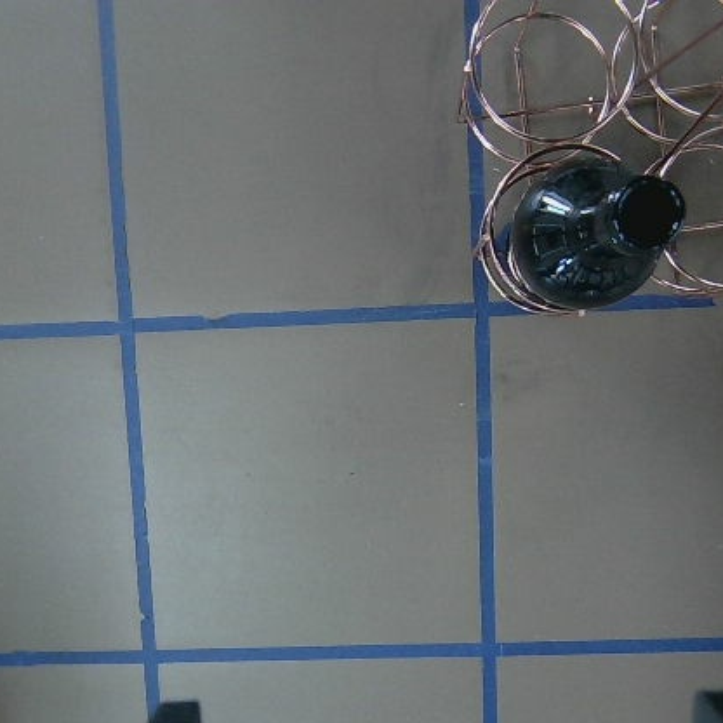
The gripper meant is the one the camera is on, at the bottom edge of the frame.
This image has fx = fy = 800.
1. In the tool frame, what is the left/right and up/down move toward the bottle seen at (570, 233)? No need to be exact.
Right 0.07 meters, up 0.12 meters.
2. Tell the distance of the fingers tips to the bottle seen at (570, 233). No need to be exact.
0.26 meters.
